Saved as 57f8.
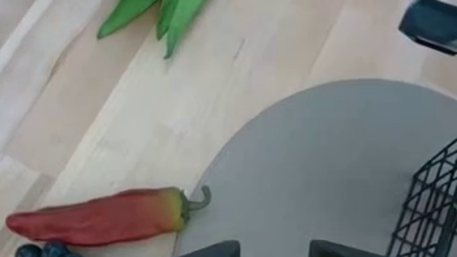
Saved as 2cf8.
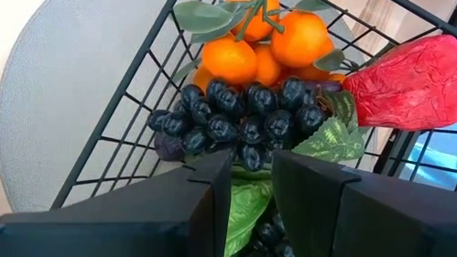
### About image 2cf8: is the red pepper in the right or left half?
right

